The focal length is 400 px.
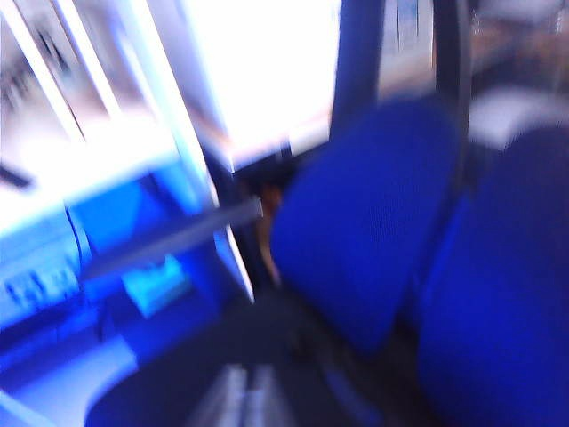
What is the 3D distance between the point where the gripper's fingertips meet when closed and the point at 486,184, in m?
0.269

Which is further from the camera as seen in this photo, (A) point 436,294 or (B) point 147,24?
(B) point 147,24

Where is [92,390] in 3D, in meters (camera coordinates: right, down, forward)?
(-0.547, 0.497, 1.130)

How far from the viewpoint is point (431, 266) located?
425mm

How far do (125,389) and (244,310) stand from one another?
202mm

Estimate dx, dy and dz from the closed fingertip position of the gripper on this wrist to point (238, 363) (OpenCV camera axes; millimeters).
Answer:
(-65, 182, 491)

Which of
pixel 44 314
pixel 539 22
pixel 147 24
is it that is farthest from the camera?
pixel 44 314

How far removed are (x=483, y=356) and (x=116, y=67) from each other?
737mm

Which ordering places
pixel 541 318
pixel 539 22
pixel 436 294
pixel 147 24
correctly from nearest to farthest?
pixel 541 318 < pixel 436 294 < pixel 147 24 < pixel 539 22

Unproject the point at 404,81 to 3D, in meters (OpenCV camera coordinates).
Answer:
(0.211, -0.241, 0.749)

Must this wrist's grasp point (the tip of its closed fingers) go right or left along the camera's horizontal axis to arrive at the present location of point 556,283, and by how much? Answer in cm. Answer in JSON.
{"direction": "right", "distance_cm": 19.1}

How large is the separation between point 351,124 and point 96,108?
1.545 ft

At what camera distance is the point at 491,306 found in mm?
330

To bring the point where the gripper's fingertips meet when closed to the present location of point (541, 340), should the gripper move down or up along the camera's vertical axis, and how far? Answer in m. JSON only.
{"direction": "down", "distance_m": 0.056}

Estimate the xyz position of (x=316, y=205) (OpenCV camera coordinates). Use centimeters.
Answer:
(3.3, -0.9, 48.1)

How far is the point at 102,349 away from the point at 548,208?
128.4cm

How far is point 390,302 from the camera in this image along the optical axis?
0.448 meters

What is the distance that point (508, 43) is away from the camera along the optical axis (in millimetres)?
843

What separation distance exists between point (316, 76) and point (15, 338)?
1.255 metres

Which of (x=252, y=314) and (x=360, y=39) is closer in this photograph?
(x=360, y=39)

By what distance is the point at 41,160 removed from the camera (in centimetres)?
59.5

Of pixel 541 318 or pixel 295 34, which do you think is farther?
pixel 295 34

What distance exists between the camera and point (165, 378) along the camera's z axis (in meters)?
0.587

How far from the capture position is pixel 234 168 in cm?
60.1

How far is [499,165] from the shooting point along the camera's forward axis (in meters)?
0.294

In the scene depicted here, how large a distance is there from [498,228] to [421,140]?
0.319 feet

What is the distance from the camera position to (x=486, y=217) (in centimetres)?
31.4
